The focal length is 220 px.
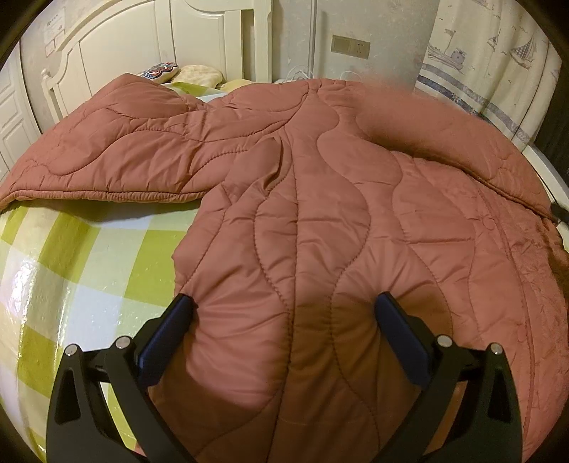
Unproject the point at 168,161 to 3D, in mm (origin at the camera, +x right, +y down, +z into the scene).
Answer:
(-92, -57, 151)

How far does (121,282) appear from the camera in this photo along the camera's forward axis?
130 mm

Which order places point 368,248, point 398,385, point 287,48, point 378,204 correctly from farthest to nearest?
point 287,48 → point 378,204 → point 368,248 → point 398,385

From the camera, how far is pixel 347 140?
7.86 inches

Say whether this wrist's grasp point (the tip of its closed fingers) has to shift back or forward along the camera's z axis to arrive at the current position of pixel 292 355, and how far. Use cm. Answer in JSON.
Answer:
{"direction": "back", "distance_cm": 4.2}

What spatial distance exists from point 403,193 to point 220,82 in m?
0.98

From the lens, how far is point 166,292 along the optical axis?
12.8 cm

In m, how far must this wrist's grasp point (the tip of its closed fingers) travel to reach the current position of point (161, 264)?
0.09

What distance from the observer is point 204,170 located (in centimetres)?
15.6

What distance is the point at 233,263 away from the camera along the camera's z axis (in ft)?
0.37

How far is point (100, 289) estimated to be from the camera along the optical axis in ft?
0.41

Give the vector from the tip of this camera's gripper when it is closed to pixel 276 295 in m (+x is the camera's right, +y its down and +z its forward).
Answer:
(-0.003, -0.005, -0.028)

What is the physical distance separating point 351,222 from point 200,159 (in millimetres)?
124

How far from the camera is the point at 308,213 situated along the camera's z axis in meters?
0.14

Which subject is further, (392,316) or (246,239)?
(246,239)

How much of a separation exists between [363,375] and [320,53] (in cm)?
110.4

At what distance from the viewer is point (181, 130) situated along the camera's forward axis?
168mm

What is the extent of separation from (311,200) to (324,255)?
42 mm

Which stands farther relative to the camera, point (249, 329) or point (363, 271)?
point (363, 271)

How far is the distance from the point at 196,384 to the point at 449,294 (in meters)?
0.15

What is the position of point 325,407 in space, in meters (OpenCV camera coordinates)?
(0.019, 0.079, 0.076)

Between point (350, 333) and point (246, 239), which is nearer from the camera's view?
point (350, 333)

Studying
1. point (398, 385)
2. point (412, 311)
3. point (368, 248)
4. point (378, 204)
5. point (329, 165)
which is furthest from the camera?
point (329, 165)

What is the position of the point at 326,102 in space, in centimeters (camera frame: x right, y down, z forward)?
(5.7, -17.7, 25.5)

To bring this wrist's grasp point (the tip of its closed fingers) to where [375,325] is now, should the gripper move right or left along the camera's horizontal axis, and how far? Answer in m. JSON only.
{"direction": "right", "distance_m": 0.047}

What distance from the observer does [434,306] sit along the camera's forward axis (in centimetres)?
10.0

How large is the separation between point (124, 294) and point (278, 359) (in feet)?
0.40
